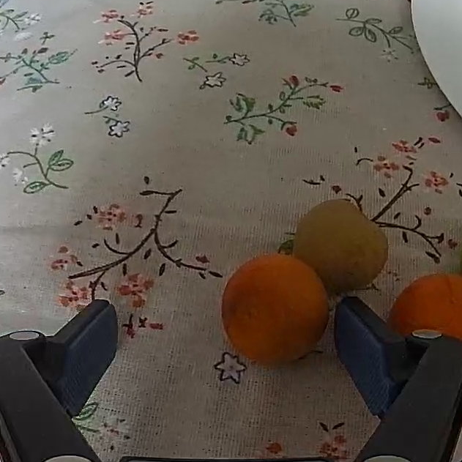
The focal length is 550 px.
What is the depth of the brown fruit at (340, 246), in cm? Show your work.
Physical span ≈ 3.0 cm
Edges: (307, 211), (373, 281)
Apparent span = √((373 - 307)² + (281 - 211)²) = 96 px
Depth = focal length × physical span / apparent span = 550 × 3.0 / 96 = 17.2 cm
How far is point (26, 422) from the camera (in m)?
0.070
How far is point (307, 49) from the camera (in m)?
0.251
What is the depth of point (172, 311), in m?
0.171
